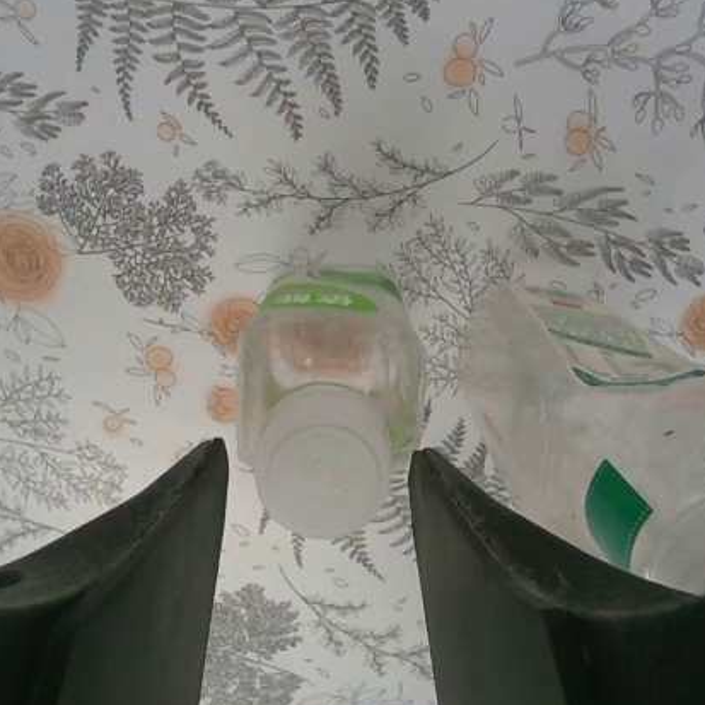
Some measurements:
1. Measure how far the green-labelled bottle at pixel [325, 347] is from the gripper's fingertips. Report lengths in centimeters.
5.2 centimetres
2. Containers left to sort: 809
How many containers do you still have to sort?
809 containers
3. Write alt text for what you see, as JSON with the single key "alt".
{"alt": "Two dark gripper fingers on either side of a clear container with a white cap, with another clear container to the right, on a botanical print."}
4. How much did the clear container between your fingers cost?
I can't tell its price from a photo.
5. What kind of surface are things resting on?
They're on a pale surface printed with grey leafy sprigs and orange flowers and berries.
